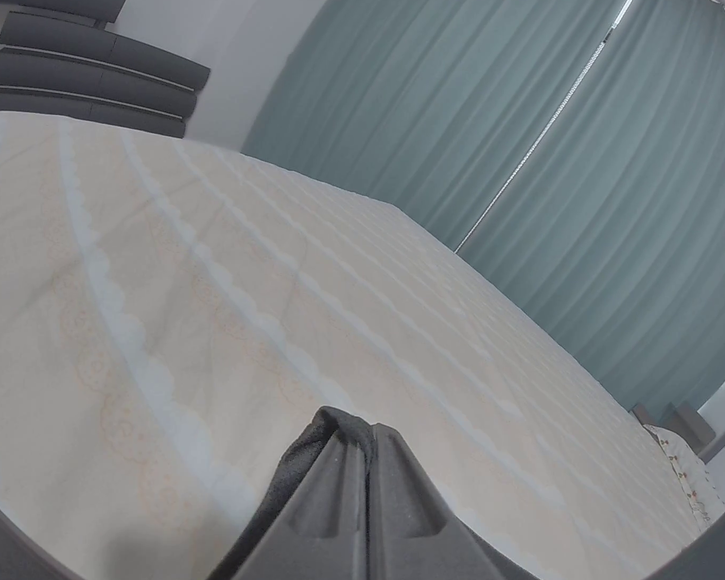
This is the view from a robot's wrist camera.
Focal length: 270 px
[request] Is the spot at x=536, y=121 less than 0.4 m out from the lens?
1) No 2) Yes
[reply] 1
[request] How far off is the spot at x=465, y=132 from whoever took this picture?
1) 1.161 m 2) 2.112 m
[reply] 1
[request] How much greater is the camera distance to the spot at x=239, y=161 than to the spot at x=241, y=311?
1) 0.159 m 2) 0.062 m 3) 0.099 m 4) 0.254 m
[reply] 4
